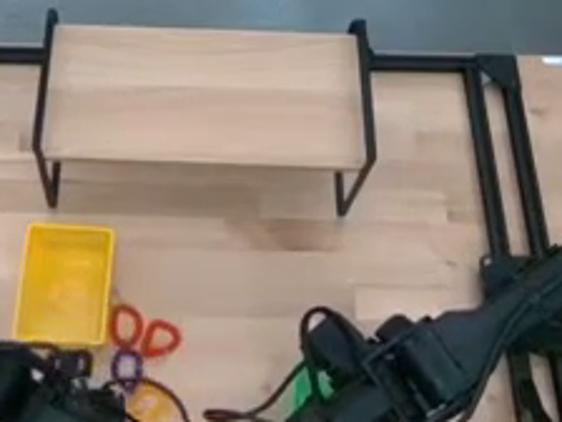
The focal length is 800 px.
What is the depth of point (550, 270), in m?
0.656
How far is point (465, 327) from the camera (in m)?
0.671
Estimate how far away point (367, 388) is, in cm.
72.4
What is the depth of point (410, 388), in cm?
73.0
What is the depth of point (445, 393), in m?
0.666
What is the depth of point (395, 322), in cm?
86.9
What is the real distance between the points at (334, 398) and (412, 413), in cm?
6.9
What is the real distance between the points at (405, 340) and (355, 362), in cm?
13.1
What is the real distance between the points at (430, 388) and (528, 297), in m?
0.110
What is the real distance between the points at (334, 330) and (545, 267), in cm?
23.3
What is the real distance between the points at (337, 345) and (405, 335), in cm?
13.2
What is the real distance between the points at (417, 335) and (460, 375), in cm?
4.6
